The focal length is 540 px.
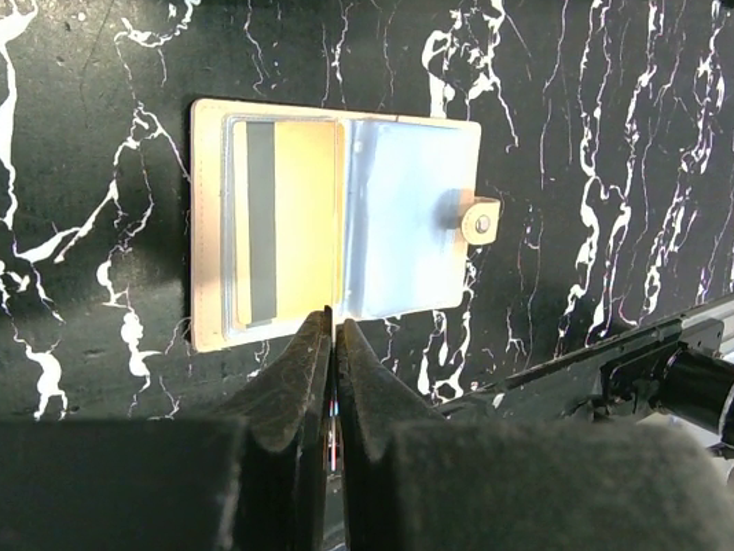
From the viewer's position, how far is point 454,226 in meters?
0.292

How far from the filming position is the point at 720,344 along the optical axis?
57.1cm

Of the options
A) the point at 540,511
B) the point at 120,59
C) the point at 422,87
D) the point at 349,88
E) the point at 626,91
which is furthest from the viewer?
the point at 626,91

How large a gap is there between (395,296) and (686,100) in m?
0.306

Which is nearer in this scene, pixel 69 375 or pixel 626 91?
pixel 69 375

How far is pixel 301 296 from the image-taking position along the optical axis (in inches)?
9.81

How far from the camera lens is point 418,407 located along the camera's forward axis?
86 mm

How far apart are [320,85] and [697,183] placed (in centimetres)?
37.7

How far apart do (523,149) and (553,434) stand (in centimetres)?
31.2

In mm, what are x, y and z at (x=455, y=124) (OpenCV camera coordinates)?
(47, -80, 285)

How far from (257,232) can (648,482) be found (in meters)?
0.207

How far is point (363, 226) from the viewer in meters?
0.261

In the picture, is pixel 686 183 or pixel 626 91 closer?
pixel 626 91

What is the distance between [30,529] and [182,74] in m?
0.200

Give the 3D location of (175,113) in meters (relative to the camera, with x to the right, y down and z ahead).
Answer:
(-0.074, -0.062, 0.202)

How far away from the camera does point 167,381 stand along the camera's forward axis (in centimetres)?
22.9

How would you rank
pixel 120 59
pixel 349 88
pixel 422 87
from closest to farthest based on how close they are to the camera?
pixel 120 59 → pixel 349 88 → pixel 422 87

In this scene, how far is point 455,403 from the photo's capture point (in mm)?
349

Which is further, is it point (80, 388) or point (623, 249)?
point (623, 249)

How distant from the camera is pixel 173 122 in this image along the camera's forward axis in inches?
7.99

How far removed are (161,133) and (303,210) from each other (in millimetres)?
67

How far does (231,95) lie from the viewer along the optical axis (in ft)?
0.700

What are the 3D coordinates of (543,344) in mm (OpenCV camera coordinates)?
(125, 49, 390)
